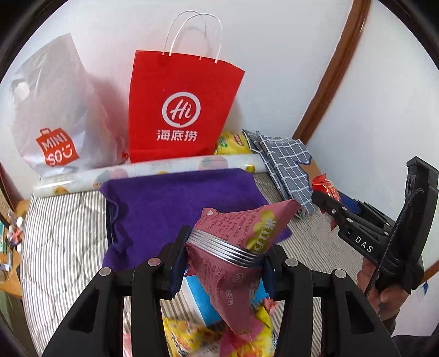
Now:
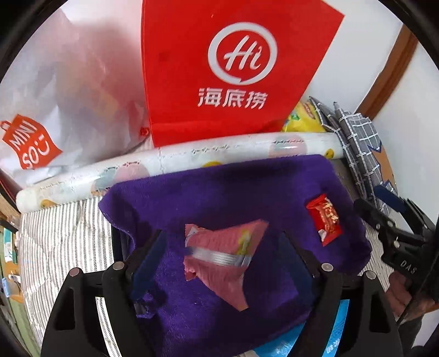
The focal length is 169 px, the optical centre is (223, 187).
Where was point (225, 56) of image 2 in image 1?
[171, 111]
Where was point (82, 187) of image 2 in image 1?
[88, 180]
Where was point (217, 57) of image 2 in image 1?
[167, 112]
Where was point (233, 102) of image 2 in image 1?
[177, 137]
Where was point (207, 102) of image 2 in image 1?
[162, 138]
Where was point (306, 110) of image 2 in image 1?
[236, 140]
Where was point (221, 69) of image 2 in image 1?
[169, 119]
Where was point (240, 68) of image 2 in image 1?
[179, 117]
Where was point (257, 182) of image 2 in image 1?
[191, 185]
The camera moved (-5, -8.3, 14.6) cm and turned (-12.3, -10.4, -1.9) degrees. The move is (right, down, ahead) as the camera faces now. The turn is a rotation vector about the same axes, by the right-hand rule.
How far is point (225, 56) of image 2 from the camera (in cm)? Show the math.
Match in image 1: (171, 111)
Lens distortion: too large to triangulate
Depth by eye ≈ 14.7 cm
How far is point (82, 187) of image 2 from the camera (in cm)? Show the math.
Match in image 1: (88, 180)
Lens distortion: too large to triangulate
Depth by eye ≈ 15.6 cm
